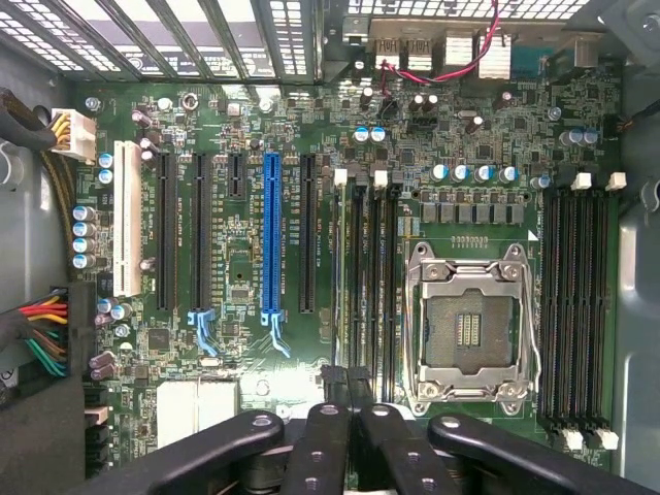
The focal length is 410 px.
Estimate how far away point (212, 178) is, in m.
0.237
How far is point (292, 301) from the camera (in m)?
0.240
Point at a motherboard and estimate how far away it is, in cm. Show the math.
Position in the image: (285, 234)
Endpoints: (76, 265), (615, 265)
Span in the image = 615 - 76 = 539 px
Physical span ≈ 31.6 cm
Depth = focal length · physical span / span in the image = 410 · 31.6 / 539 = 24.0 cm
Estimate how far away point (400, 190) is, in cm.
22.4
